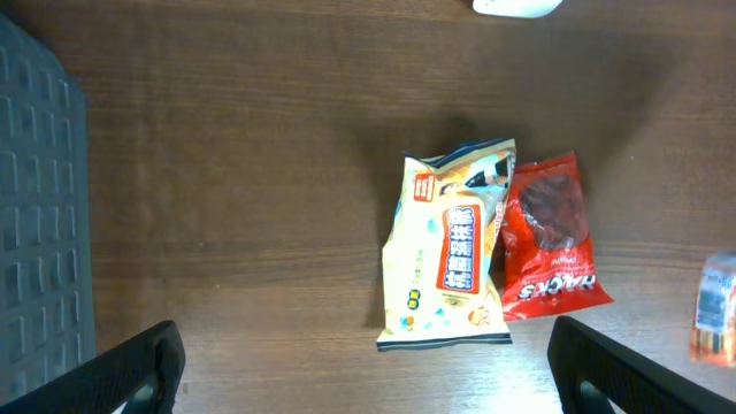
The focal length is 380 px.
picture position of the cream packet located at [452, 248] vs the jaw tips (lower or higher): higher
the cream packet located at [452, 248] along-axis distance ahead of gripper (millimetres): 228
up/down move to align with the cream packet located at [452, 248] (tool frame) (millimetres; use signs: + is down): 117
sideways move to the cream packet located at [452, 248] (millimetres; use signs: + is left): -78
